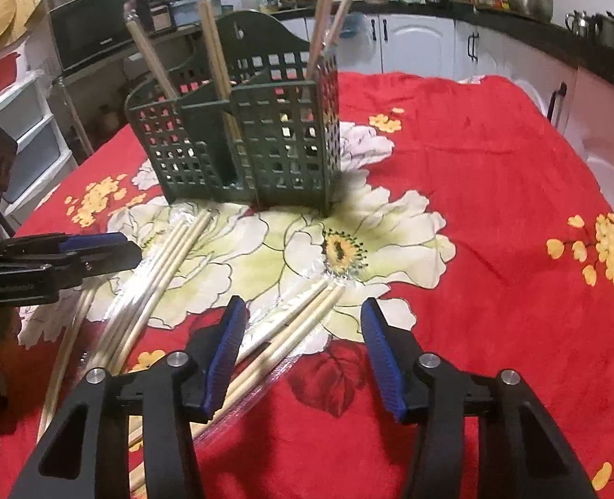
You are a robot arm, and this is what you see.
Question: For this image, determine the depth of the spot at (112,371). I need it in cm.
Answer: 14.4 cm

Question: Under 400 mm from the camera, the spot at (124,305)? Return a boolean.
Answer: True

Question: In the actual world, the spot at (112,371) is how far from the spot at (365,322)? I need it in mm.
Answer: 162 mm

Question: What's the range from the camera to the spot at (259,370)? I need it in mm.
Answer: 144 mm

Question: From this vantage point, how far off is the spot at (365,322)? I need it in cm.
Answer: 11.6 cm

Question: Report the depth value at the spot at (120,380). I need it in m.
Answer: 0.070 m

